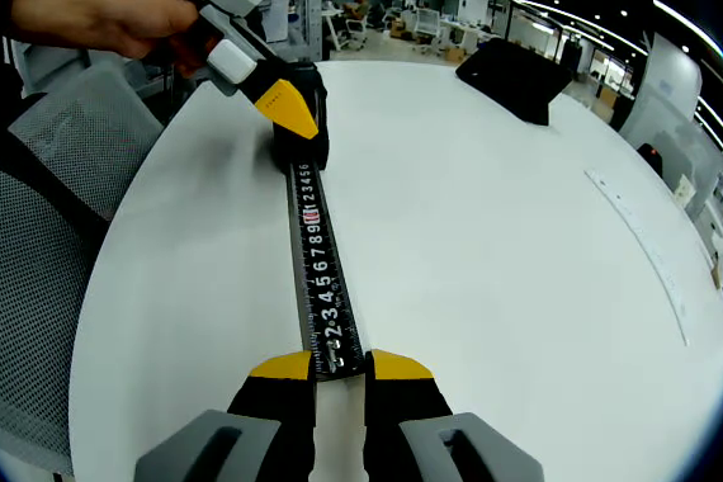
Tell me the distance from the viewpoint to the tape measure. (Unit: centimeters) approximately 12.2 centimetres
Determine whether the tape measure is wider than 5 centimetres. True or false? false
